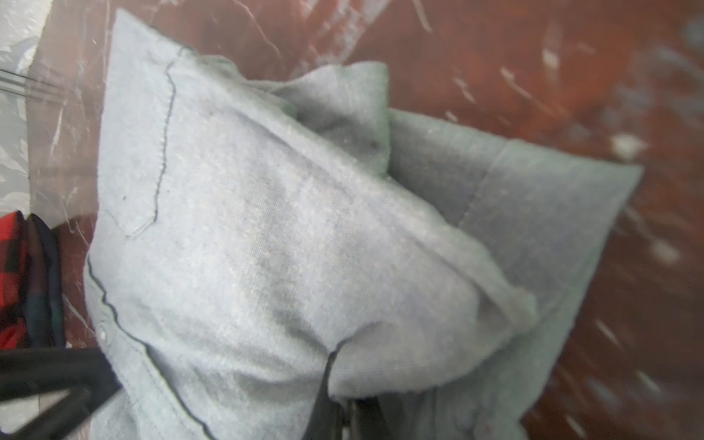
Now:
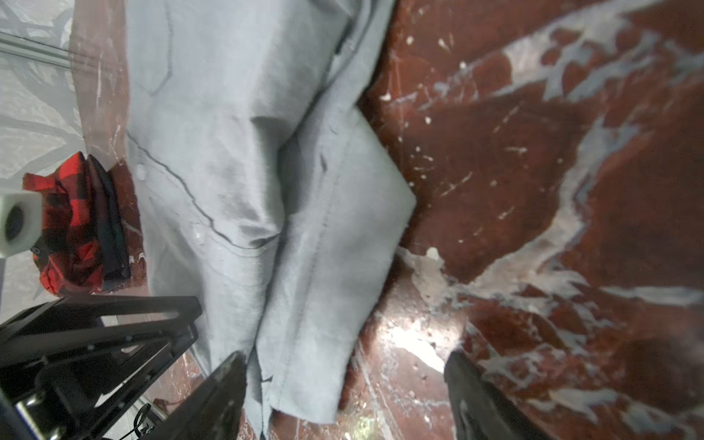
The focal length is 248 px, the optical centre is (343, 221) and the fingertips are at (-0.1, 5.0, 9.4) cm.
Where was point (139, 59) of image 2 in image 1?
[114, 182]
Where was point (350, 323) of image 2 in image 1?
out of view
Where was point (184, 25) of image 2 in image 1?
[189, 170]
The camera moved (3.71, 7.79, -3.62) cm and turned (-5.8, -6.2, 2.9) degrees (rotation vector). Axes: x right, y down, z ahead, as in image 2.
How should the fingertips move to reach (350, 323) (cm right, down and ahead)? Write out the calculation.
Match in image 1: out of view, so can't triangulate
Depth by eye ≈ 12.0 cm
Right of the camera ≈ 0.3 cm
Down from the camera ≈ 4.6 cm
From the fingertips = (right, down, depth) - fingertips = (0.3, 4.6, 12.0) - (-0.1, 5.0, 9.4) = (0.4, -0.4, 2.6) cm
If I closed now, would that point be between the fingertips? no
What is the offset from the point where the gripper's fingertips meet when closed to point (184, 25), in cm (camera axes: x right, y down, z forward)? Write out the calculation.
Match in image 1: (189, 170)
Lens distortion: small
With the camera's turn undone = (189, 170) rotated by (5.8, 6.2, -2.9) degrees = (218, 154)
Shift in y = 154 - 25 = 129 px
Pixels from centre = 154 - 221 = -67 px
Depth = (focal length · move down - pixels from centre · move ahead) / shift = (248 · 7.79 - (-67) · (-3.62)) / 129 = (1931.92 - 242.54) / 129 = 1689.38 / 129 = 13.1 cm
Right of the camera ≈ -8.4 cm
Down from the camera ≈ -9.8 cm
From the fingertips = (right, down, depth) - fingertips = (-8.4, -9.8, 13.1) - (-0.1, 5.0, 9.4) = (-8.3, -14.8, 3.7) cm
If I closed now, would that point be between the fingertips? no
